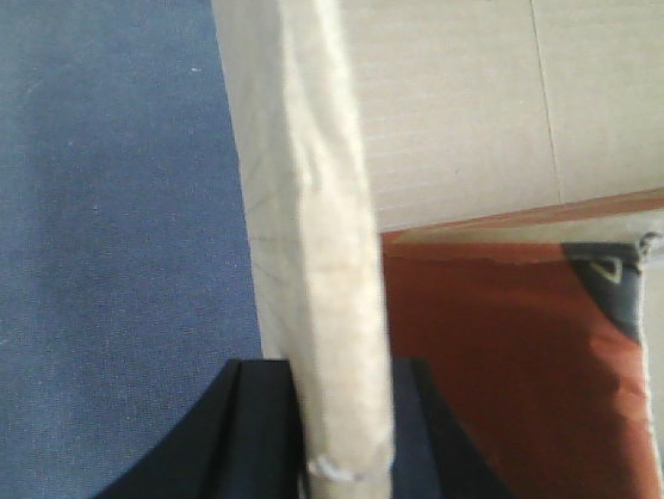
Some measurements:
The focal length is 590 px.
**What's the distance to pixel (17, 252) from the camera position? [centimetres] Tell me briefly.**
Its depth is about 44.1 cm.

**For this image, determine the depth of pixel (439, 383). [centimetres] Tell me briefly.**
Roughly 20.0 cm from the viewpoint.

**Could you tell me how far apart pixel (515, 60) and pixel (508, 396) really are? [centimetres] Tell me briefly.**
Best guess: 17.8 cm.

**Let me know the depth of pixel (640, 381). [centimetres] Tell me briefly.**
Depth: 11.9 cm.

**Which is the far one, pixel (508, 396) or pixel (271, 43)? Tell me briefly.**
That's pixel (508, 396).

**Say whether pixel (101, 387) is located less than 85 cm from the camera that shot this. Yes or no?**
yes

